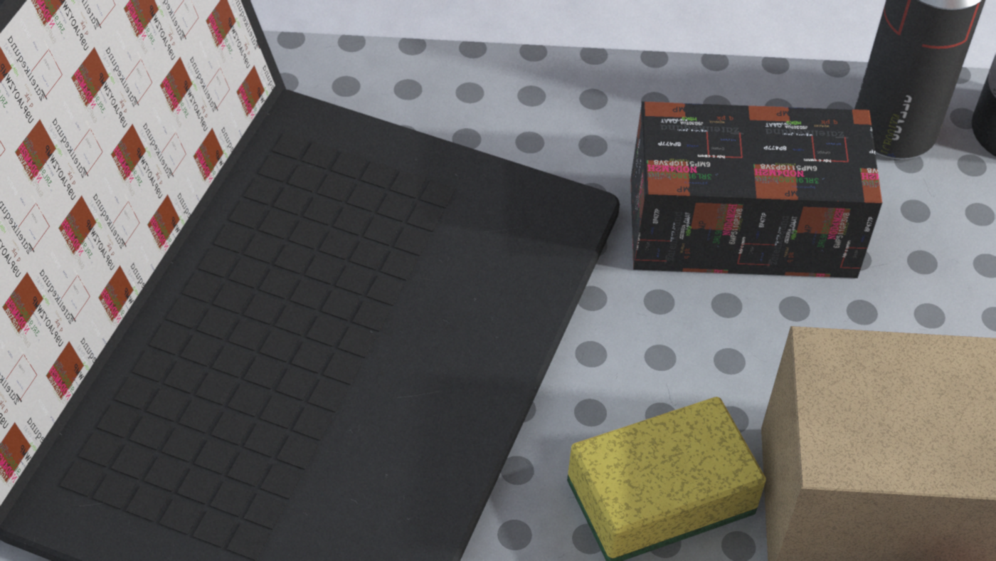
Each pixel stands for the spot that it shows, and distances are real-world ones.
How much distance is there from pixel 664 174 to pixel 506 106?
0.514 ft

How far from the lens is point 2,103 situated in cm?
83.1

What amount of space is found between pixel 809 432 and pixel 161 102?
0.392 meters

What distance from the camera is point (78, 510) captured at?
2.896 feet

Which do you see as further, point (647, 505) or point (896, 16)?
point (896, 16)

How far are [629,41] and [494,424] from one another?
1.255m

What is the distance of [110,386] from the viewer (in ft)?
3.045

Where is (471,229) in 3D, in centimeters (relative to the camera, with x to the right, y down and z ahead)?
(-1.5, -2.9, 100.1)

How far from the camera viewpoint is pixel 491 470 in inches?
35.63

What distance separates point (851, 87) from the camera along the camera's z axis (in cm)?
109.5

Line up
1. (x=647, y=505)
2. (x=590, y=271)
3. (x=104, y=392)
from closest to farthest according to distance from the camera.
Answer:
1. (x=647, y=505)
2. (x=104, y=392)
3. (x=590, y=271)

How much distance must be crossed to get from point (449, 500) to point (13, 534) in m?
0.220

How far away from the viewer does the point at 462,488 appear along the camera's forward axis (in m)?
0.898

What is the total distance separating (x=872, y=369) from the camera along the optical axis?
0.848 m

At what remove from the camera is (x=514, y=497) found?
0.909 meters

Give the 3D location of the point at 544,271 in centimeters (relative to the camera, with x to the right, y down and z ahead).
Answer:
(2.6, -0.5, 98.4)

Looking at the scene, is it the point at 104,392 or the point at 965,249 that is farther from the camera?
the point at 965,249
